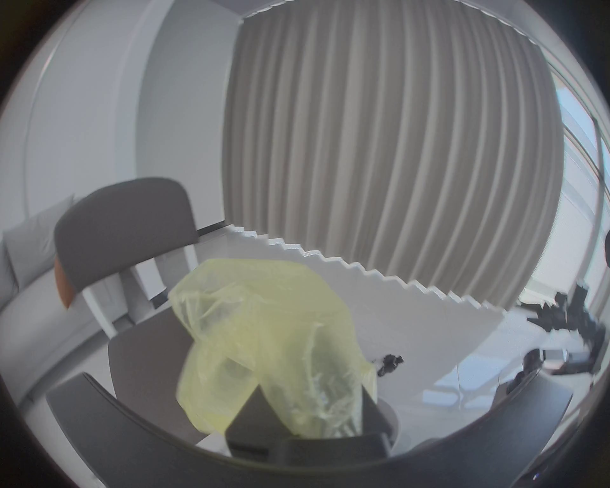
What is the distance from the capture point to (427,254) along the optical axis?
1156mm

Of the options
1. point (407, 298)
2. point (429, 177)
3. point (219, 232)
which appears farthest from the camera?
point (219, 232)

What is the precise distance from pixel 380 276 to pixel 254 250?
4.108 feet

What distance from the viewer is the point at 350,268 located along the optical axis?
4.884ft

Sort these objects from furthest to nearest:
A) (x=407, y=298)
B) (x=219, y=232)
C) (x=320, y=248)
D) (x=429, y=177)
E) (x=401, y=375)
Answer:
(x=219, y=232) → (x=320, y=248) → (x=407, y=298) → (x=429, y=177) → (x=401, y=375)

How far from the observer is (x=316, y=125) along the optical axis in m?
1.20

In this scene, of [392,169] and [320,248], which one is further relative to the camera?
[320,248]

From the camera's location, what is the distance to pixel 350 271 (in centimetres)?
144.9

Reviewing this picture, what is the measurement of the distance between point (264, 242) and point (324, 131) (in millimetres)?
1255

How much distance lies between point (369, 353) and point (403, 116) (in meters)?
1.55

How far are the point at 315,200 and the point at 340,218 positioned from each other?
0.863 ft

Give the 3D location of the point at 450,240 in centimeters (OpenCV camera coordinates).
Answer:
(111.1, -4.1, 100.6)

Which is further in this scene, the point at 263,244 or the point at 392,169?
the point at 263,244

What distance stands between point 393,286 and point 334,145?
4.228 feet

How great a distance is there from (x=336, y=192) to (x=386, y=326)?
1058 mm

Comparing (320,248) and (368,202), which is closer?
(368,202)

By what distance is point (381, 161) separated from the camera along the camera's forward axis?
3.654 feet

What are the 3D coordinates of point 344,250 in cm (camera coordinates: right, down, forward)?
(37.1, 4.8, 153.2)

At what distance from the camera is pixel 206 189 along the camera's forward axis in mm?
1685

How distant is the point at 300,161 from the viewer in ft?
4.55

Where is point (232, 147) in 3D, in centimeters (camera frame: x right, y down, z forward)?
(-85.0, -114.4, 164.4)

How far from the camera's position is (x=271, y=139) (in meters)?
1.41

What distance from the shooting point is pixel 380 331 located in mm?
888
